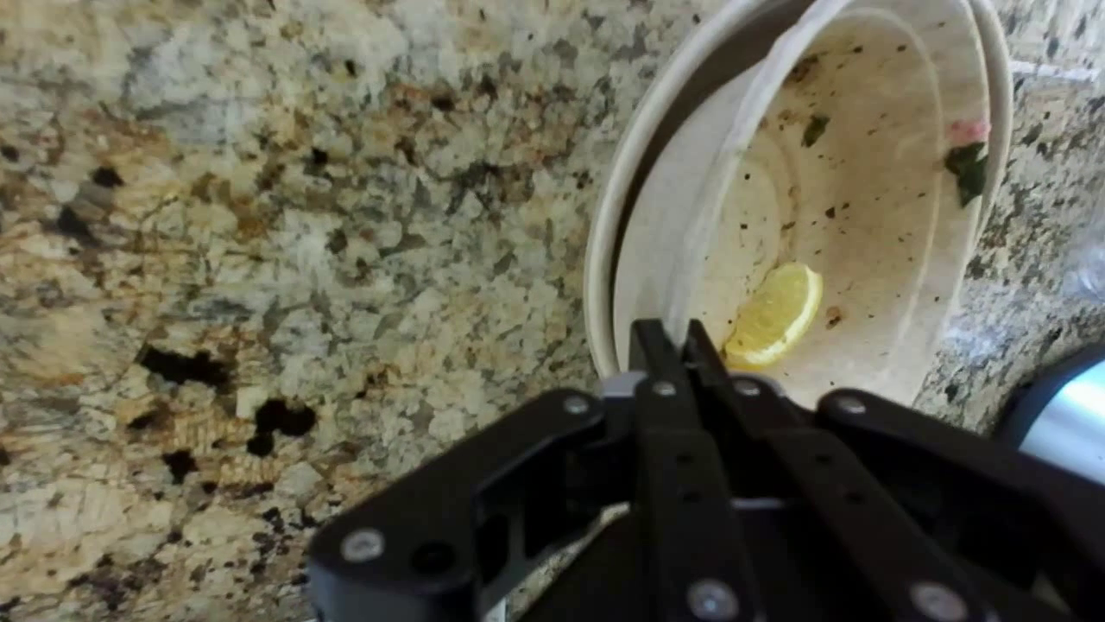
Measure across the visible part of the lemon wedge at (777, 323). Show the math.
True size ≈ 3.0 cm
Endpoints: (748, 299), (798, 341)
Size in pixels = sqrt((798 - 748)^2 + (341 - 299)^2) = 65 px
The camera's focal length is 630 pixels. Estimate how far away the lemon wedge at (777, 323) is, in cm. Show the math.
Distance = focal length * true size / size in pixels = 630 * 3.0 / 65 = 29.1 cm
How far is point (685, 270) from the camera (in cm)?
15.9
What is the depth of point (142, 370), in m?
0.219
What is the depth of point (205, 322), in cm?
22.1
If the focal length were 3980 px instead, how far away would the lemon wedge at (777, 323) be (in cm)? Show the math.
Distance = focal length * true size / size in pixels = 3980 * 3.0 / 65 = 183.7 cm
